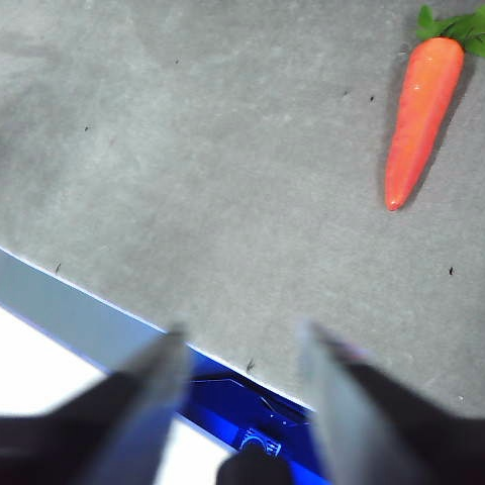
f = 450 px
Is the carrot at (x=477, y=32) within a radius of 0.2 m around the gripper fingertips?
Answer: no
